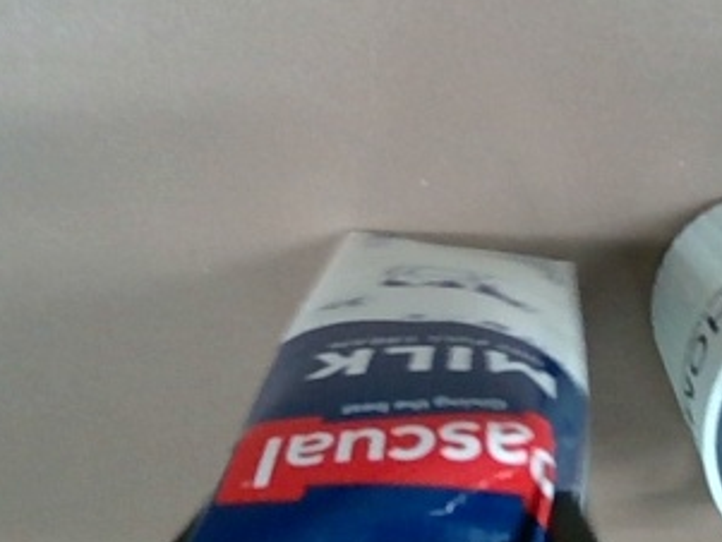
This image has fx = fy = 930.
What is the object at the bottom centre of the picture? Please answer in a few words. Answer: A carton of milk
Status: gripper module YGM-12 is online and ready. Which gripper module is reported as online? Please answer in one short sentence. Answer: The gripper module reported as online is YGM-12.
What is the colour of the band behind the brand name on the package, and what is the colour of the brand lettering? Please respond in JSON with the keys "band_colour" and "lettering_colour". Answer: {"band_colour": "red", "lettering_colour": "white"}
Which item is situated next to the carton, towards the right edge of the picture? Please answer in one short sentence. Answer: A white, rounded object with dark lettering is next to the carton.
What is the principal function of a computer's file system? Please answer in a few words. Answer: Organising and storing files
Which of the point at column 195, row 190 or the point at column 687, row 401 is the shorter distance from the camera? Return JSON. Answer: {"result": "point at column 687, row 401"}
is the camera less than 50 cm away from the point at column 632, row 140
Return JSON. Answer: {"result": true}
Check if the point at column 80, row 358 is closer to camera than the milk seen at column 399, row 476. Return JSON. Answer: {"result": false}
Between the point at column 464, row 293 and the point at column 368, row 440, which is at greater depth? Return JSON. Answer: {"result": "point at column 464, row 293"}
